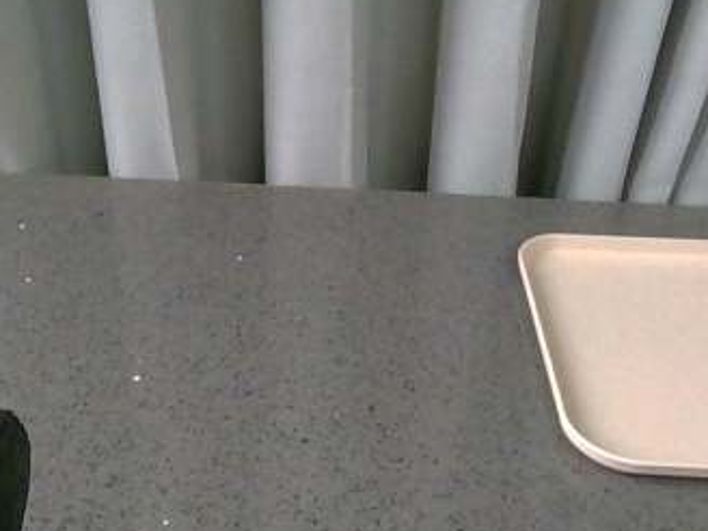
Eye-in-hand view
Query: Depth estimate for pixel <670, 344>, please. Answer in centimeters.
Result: around 53.0 cm
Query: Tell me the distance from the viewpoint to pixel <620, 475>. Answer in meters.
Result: around 0.432 m
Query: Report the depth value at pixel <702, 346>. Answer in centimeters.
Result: around 53.0 cm
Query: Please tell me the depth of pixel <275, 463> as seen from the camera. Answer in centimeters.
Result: around 42.4 cm
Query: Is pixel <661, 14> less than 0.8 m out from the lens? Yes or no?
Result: yes
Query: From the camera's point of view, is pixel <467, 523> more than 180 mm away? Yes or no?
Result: yes
